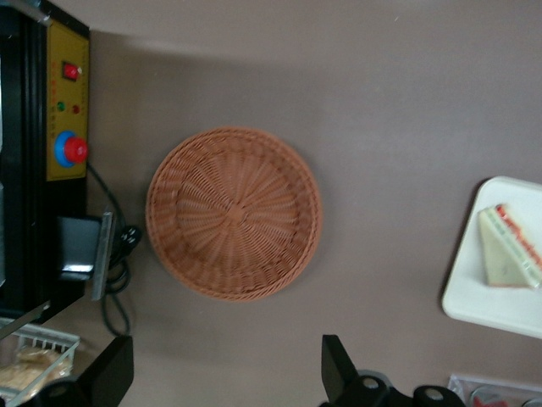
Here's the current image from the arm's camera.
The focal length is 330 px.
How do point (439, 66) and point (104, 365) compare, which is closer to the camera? point (104, 365)
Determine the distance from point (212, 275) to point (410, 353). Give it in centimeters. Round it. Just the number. 40
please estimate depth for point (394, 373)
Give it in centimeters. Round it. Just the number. 63
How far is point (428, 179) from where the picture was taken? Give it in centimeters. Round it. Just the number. 57
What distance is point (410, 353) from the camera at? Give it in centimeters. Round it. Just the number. 62
